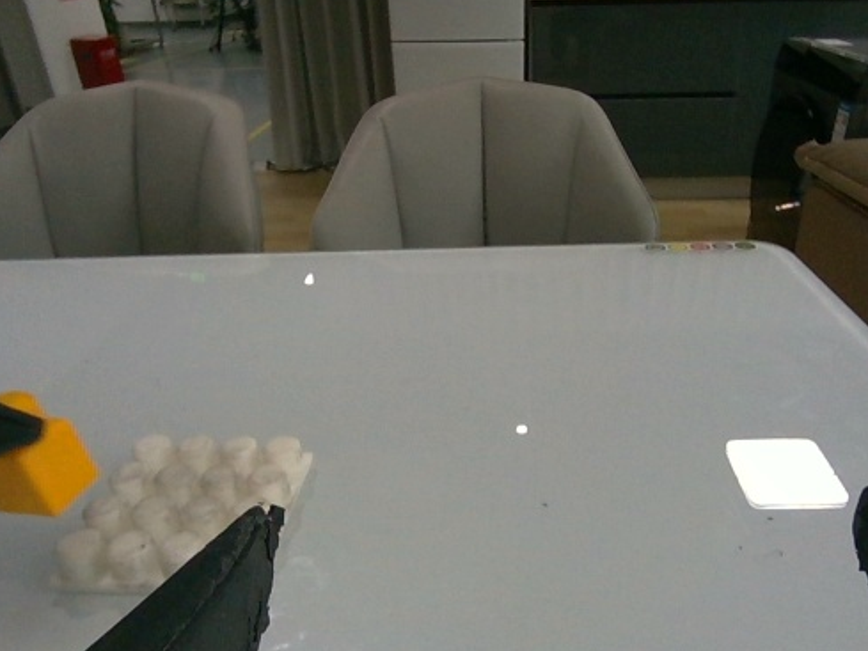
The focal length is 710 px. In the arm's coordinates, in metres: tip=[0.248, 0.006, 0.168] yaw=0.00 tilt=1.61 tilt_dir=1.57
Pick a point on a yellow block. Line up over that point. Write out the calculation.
Yellow block: pixel (23, 472)
Going straight down, the gripper lands: below the image
Gap right in the image ~ -0.232 m
Gap up in the image ~ 0.194 m
Image right, in the arm's axes = (cos(yaw), sin(yaw)) = (cos(0.00), sin(0.00)) = (1.000, 0.000)
Image up, in the arm's axes = (-sin(yaw), cos(yaw)) = (0.000, 1.000)
Move = gap right * image right + gap up * image up = -0.232 * (1.000, 0.000) + 0.194 * (0.000, 1.000) = (-0.232, 0.194) m
Target = tip + move = (0.248, 0.006) + (-0.232, 0.194) = (0.016, 0.200) m
Length of the move = sqrt((-0.232)**2 + 0.194**2) = 0.302 m
Lined up to begin with (within 0.02 m)? 0.302 >= 0.02, so no
